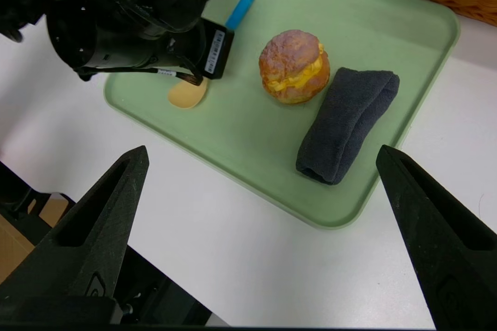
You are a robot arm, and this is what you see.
estimated width of the round pastry: 2.9 inches
the green tray camera distance: 14.4 inches
